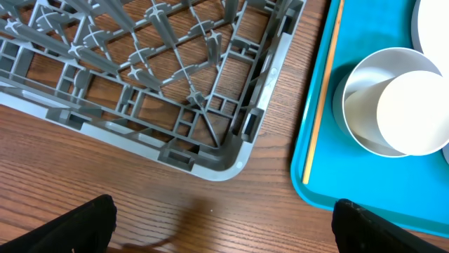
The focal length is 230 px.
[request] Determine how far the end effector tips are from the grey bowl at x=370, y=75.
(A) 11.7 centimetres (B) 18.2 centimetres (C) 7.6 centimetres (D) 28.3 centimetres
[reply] (D) 28.3 centimetres
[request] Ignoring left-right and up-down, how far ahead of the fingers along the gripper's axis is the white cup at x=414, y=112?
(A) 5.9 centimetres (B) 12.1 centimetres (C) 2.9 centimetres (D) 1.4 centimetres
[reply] (B) 12.1 centimetres
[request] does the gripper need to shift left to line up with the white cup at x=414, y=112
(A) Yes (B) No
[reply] (B) No
